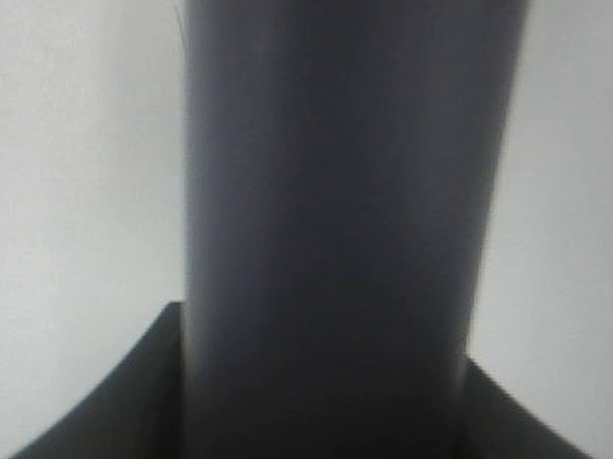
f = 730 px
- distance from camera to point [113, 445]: 3.1 in
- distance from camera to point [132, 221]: 8.1 in
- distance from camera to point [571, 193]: 8.4 in
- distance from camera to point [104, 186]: 7.9 in
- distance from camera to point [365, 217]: 3.0 in
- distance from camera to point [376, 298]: 3.1 in
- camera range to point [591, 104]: 8.1 in
